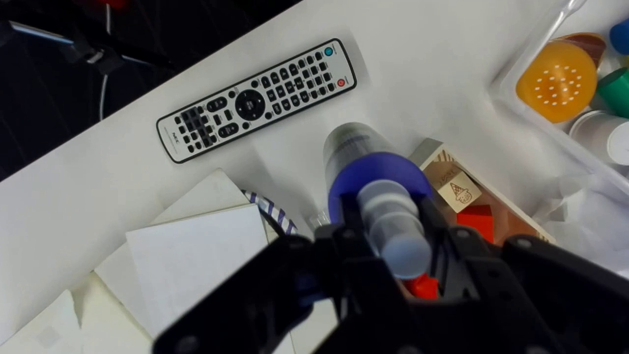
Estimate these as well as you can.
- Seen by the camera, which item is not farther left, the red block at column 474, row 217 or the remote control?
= the red block
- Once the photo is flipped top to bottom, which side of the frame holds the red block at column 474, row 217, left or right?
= right
